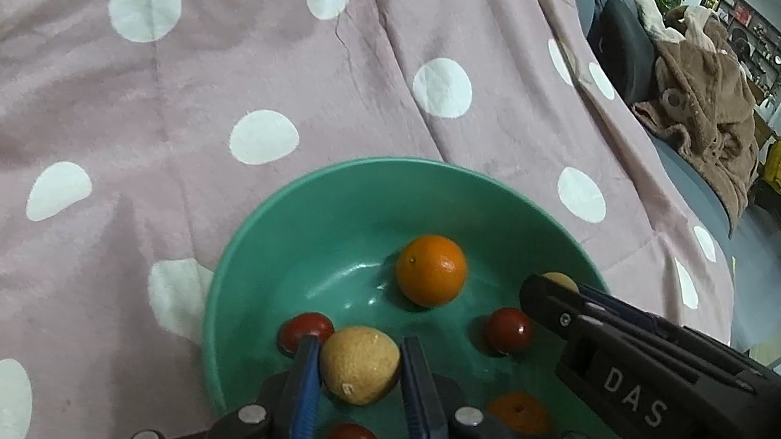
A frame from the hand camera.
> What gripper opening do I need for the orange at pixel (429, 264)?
approximately 4.3 cm
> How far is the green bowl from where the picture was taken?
approximately 21.3 cm
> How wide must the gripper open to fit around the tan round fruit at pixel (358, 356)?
approximately 2.4 cm
